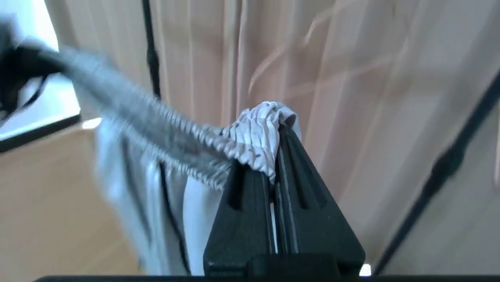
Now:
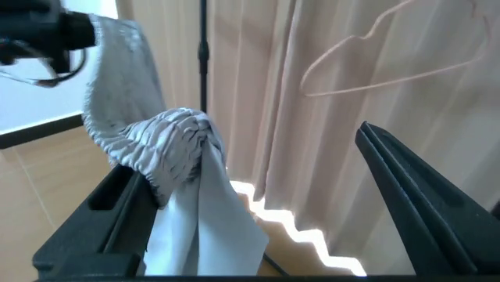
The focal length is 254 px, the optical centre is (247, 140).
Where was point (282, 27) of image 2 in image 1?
[231, 28]
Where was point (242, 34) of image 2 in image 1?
[192, 35]
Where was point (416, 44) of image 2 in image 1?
[354, 39]
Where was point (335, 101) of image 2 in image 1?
[288, 96]
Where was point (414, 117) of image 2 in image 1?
[359, 105]
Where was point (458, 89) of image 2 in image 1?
[393, 78]
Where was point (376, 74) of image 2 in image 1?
[323, 68]
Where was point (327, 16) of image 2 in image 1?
[273, 15]
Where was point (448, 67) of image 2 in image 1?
[383, 59]
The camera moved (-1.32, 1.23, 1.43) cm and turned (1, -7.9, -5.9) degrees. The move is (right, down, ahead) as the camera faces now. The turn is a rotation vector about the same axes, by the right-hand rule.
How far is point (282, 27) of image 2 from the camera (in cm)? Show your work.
Same point in image 1: (231, 28)
Lens distortion: small
With the camera's turn undone = (231, 28) rotated by (-1, 7.9, 5.9) degrees = (277, 34)
Shift in y = 34 - 27 = 7 px, too small to triangulate
Depth by eye ~ 76.8 cm
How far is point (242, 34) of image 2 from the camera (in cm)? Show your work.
Same point in image 1: (192, 35)
Lens distortion: small
With the camera's turn undone = (192, 35) rotated by (-1, 7.9, 5.9) degrees = (239, 39)
Shift in y = 39 - 34 = 5 px, too small to triangulate
Depth by eye ~ 83.1 cm
